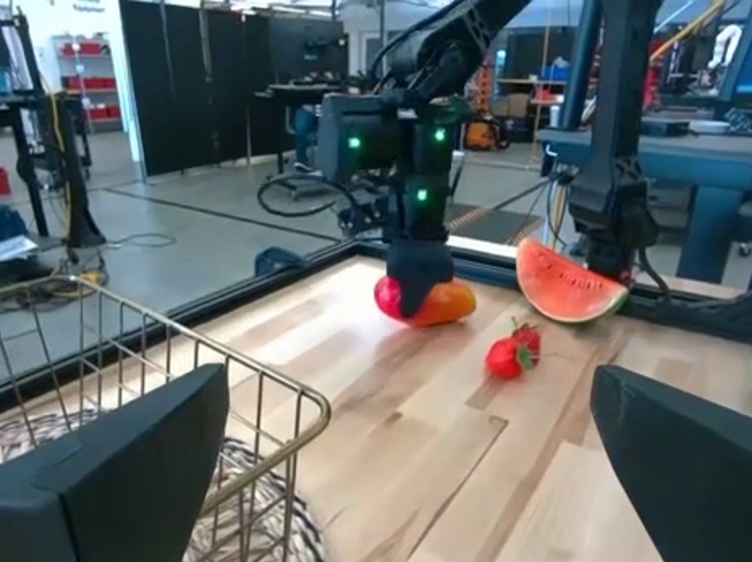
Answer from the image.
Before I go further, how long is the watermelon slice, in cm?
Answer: 11.7 cm
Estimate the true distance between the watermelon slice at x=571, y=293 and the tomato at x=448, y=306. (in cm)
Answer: 14.7 cm
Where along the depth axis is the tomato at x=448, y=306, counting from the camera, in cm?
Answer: 58.7 cm
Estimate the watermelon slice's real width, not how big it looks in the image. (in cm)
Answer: 7.1 cm
